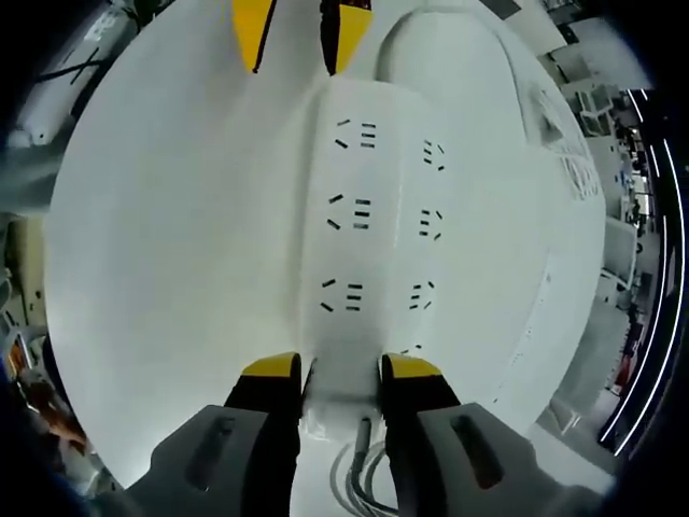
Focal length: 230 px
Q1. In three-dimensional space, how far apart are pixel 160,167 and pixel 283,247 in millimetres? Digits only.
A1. 107

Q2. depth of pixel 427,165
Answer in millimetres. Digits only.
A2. 121

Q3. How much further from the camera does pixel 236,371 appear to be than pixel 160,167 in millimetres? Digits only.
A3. 33

